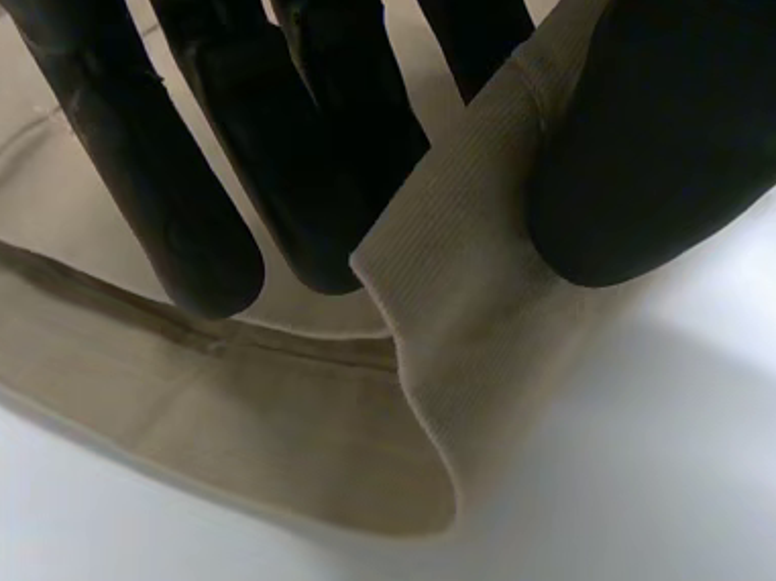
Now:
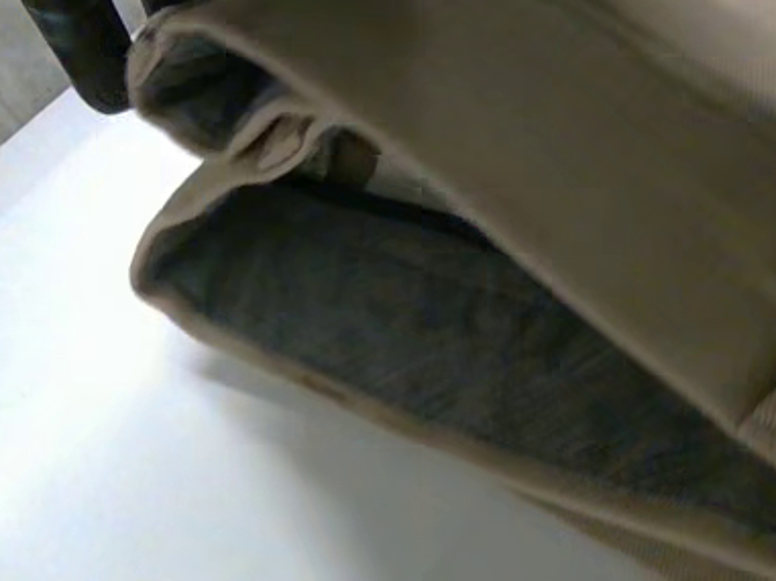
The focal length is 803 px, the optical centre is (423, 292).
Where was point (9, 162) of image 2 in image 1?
out of view
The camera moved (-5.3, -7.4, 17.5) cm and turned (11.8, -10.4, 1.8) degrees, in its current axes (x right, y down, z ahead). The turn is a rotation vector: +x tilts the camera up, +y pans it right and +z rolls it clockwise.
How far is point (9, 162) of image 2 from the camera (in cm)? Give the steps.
In image 1: out of view, so can't triangulate
Depth ~ 50.8 cm
